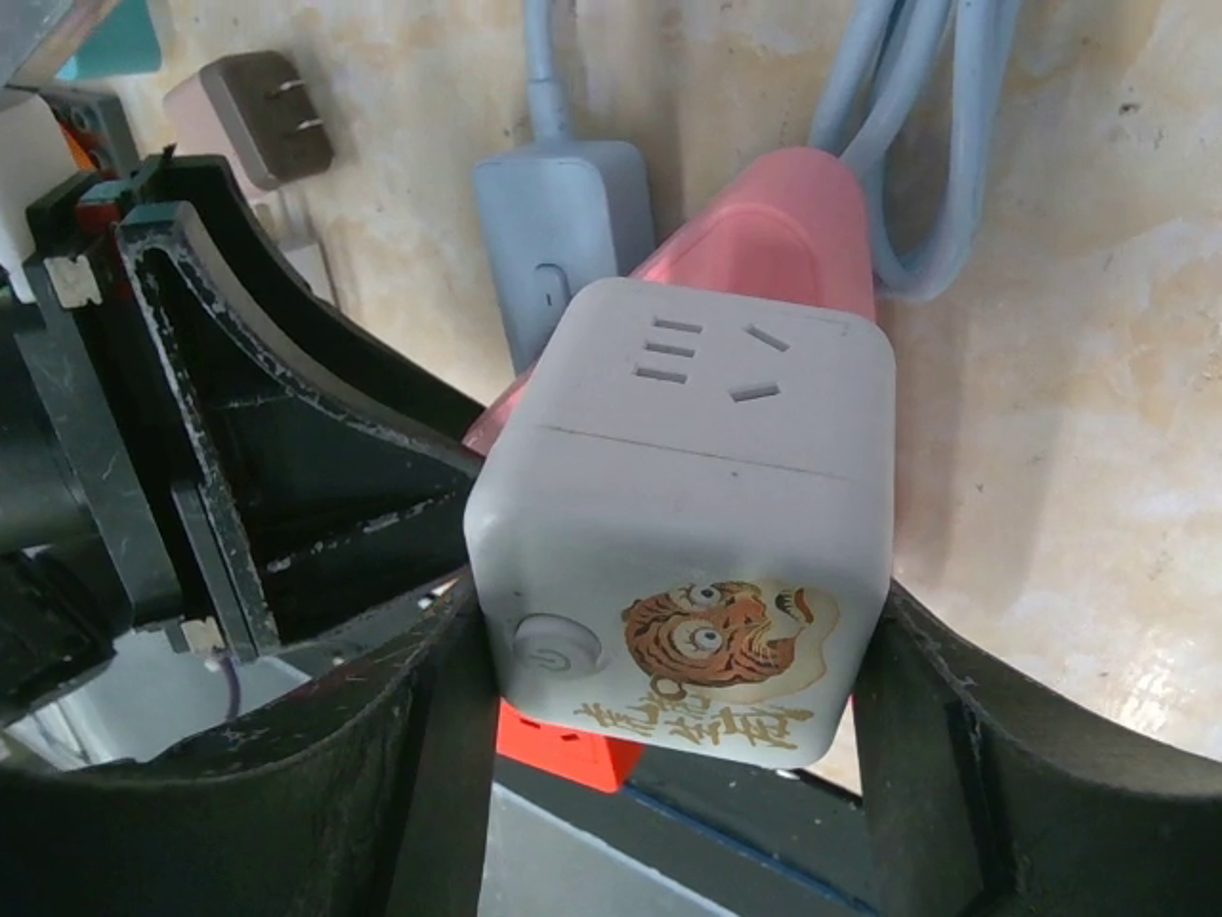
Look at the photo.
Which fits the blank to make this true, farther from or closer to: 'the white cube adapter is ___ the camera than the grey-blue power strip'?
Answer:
closer to
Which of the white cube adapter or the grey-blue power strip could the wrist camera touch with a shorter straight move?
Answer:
the white cube adapter
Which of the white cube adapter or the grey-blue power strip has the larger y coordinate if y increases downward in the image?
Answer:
the white cube adapter
